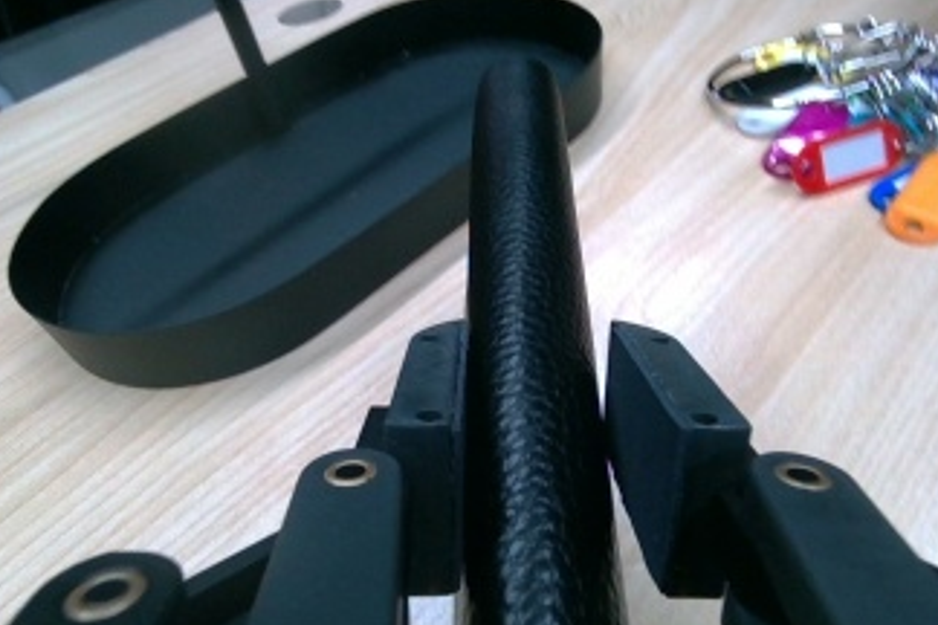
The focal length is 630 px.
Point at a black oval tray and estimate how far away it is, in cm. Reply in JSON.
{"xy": [224, 232], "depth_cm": 29.0}
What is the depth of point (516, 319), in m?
0.104
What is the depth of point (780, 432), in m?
0.184
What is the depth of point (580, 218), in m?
0.262
